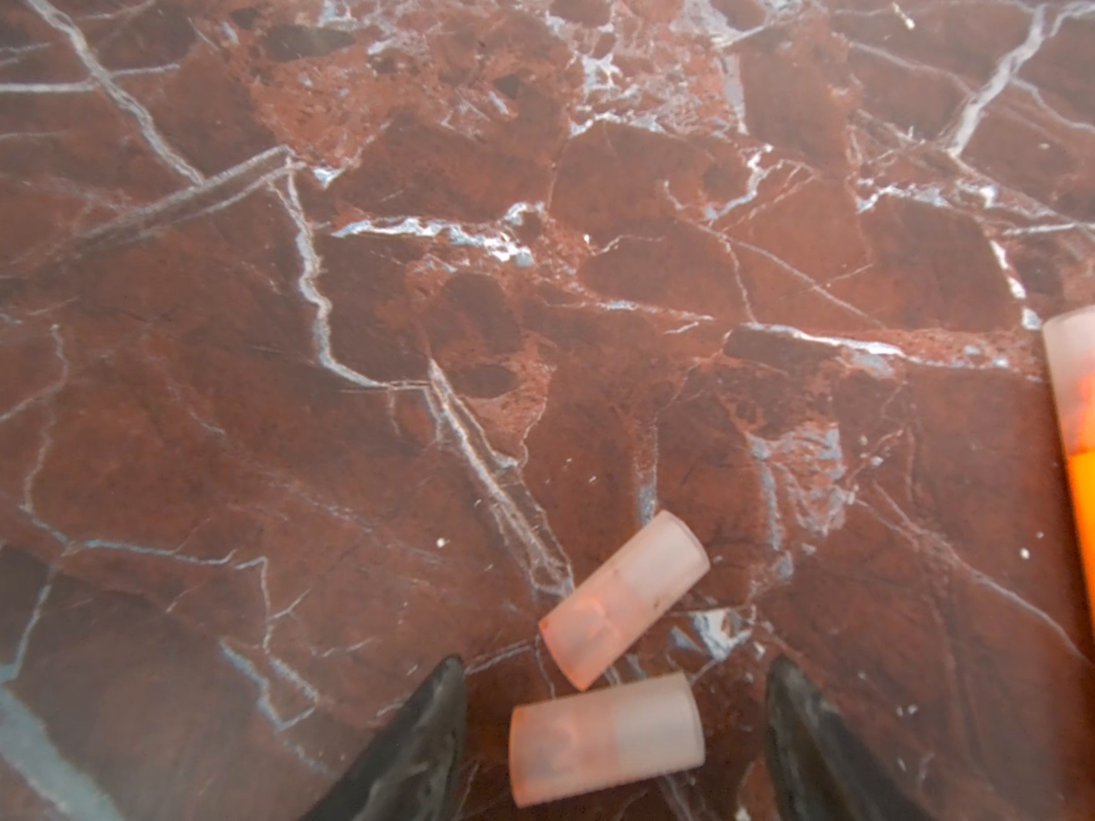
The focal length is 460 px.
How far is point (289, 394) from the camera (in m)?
0.116
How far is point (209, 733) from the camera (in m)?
0.095
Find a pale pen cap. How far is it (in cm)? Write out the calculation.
Position in the image: (598, 739)
Edge pixels: (509, 759), (699, 717)
Apparent size = sqrt((699 - 509)^2 + (759 - 717)^2) = 195 px
Physical size: about 3.7 cm
Distance = focal length * physical size / apparent size = 460 * 3.7 / 195 = 8.7 cm
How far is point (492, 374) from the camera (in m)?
0.119
